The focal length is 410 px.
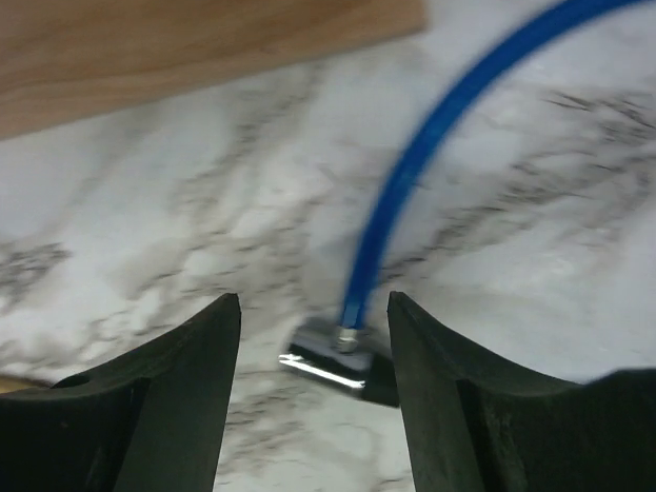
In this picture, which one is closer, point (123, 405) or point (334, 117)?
point (123, 405)

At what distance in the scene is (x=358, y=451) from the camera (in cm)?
22.3

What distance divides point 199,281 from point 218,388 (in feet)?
0.370

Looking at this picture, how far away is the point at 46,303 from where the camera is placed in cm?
25.0

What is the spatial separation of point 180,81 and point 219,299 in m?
0.108

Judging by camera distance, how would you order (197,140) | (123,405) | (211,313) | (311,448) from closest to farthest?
(123,405) → (211,313) → (197,140) → (311,448)

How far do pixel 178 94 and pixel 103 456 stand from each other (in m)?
0.181

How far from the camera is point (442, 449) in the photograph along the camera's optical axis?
0.078 m

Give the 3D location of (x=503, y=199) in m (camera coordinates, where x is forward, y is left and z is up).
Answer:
(0.179, -0.077, 0.020)

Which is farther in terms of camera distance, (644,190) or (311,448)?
(311,448)

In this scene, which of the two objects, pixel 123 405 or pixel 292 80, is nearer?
pixel 123 405

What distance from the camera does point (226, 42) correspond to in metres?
0.178

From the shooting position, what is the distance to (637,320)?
0.177m

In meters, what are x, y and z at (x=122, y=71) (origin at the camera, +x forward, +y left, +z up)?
(0.191, 0.095, 0.081)

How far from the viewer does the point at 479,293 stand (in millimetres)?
190

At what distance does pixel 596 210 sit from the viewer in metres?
0.172

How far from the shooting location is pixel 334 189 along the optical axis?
195mm

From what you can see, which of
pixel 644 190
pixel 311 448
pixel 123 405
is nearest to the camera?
pixel 123 405

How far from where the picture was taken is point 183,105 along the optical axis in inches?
7.97

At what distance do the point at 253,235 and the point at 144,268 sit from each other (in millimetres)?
68

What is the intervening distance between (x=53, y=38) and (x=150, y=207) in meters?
0.090

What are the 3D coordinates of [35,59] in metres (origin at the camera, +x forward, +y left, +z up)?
(0.201, 0.143, 0.091)

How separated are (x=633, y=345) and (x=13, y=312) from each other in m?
0.342
